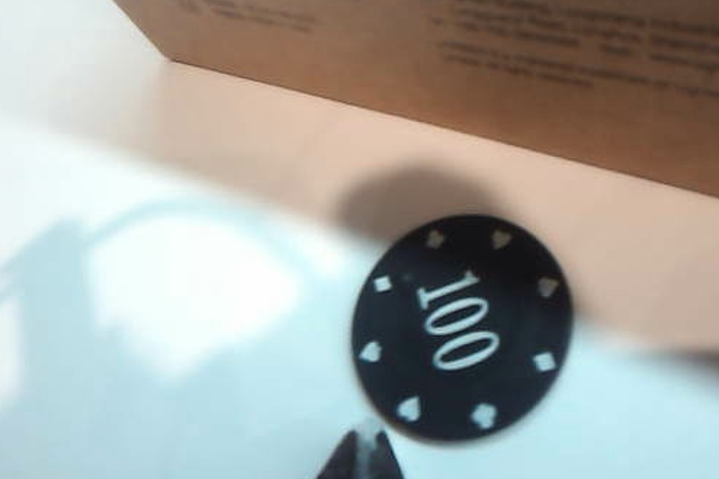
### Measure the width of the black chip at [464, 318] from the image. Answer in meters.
about 0.037 meters

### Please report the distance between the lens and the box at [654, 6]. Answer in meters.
about 0.082 meters

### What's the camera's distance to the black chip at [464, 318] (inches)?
about 4.4 inches

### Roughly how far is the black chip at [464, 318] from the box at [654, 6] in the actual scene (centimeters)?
about 5.8 centimeters

